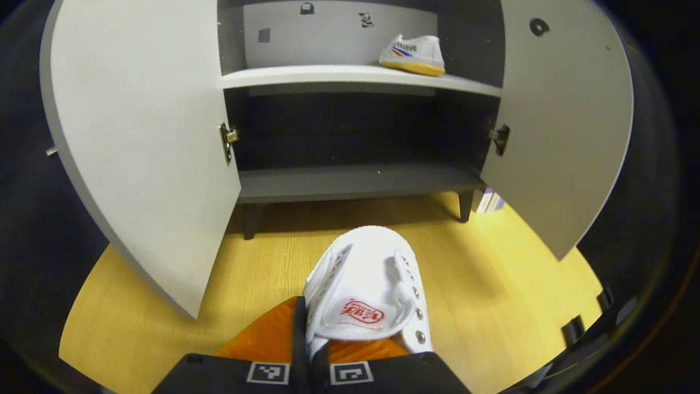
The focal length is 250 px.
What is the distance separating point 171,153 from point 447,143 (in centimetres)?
57.1

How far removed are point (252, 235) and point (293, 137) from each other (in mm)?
282

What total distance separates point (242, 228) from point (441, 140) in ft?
1.754

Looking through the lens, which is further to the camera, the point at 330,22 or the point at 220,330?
the point at 330,22

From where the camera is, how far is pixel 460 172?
1.512ft

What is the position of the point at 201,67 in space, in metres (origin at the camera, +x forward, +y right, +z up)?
(0.198, -0.159, 0.165)

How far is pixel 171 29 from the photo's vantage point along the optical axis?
0.386 feet

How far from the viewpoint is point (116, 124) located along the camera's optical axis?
0.088 meters

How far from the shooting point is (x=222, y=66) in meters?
0.303

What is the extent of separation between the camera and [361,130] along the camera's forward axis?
2.018 ft

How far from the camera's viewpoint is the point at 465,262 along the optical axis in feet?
1.396

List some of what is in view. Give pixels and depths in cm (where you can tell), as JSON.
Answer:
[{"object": "white shoe", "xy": [367, 285], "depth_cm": 13.1}, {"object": "shoe cabinet", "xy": [355, 75], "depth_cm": 29.5}, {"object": "yellow wooden floor", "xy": [508, 289]}]

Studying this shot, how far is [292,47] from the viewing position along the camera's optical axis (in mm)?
459

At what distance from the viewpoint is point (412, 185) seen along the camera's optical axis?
417 mm

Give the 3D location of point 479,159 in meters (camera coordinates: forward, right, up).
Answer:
(0.445, 0.267, 0.080)

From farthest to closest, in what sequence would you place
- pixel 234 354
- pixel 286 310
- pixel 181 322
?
pixel 181 322
pixel 286 310
pixel 234 354

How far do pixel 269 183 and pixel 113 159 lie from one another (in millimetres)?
308

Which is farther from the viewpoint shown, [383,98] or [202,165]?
[383,98]
